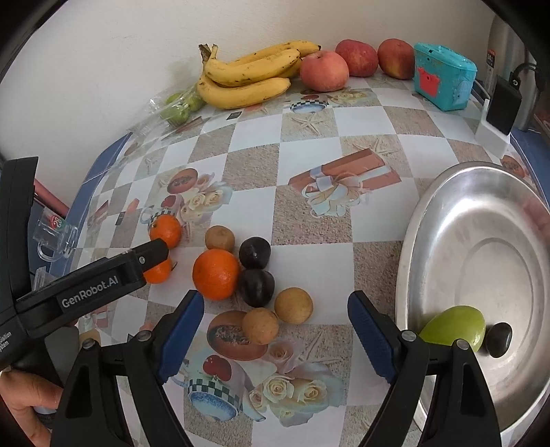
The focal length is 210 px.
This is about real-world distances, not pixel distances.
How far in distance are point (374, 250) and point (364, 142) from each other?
12.0 centimetres

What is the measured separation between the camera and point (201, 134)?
293 millimetres

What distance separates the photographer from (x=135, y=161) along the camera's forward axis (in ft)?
1.109

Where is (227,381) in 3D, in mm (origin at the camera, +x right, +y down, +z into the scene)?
(-37, 115, 136)

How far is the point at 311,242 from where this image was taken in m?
0.168

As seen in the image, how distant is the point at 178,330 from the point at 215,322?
0.090m

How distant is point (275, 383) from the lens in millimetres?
128

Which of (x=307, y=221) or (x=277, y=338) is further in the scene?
(x=307, y=221)

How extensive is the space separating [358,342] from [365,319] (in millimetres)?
52

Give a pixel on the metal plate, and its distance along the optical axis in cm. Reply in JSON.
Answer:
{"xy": [447, 213], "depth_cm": 13.0}

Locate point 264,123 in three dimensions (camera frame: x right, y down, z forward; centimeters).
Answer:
(-1.3, -15.0, 25.3)

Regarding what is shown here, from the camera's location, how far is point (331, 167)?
193 millimetres

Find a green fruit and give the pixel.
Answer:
[454, 325]

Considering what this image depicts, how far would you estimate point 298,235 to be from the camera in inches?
6.87

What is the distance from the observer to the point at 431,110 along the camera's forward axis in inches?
7.45

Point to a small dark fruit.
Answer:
[498,339]

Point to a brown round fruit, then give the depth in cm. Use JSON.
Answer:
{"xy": [260, 326], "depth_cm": 12.9}

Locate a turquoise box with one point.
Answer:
(443,81)

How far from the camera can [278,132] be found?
0.236m

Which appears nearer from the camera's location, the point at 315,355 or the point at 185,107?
the point at 315,355

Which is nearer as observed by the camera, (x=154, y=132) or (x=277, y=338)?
(x=277, y=338)

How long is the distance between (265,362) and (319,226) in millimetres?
117
